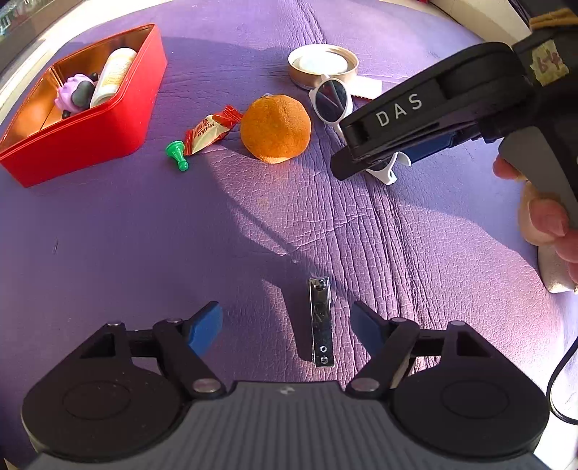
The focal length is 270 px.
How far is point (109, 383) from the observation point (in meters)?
0.052

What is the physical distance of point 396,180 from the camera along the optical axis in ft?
0.698

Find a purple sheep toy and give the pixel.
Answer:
(74, 95)

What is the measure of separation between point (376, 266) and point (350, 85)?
0.197 metres

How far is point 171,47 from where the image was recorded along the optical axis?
0.296 m

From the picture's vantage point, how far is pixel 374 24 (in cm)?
36.4

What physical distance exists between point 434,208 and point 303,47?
227mm

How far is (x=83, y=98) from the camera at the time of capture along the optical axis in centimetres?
20.4

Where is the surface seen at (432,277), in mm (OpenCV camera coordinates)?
(109, 27, 180)

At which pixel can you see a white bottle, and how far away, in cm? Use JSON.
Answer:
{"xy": [112, 78], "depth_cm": 18.6}

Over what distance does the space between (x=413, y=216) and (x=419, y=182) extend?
0.038 meters

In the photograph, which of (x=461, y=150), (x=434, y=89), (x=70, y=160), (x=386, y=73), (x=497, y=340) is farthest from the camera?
(x=386, y=73)

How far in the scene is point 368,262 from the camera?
0.181 m

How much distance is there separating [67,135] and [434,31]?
68.9 cm

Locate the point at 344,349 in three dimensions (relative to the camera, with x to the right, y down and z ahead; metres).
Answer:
(0.036, 0.068, 0.158)

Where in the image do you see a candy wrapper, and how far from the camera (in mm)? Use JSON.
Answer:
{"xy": [208, 130], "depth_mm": 201}

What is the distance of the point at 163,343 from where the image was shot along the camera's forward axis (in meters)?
0.078

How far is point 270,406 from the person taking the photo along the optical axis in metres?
0.053

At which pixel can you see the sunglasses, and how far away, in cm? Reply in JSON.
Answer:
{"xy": [334, 96], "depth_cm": 21.6}

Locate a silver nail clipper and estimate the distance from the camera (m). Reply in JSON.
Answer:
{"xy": [320, 322], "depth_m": 0.159}

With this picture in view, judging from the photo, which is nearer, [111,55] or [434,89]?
[434,89]
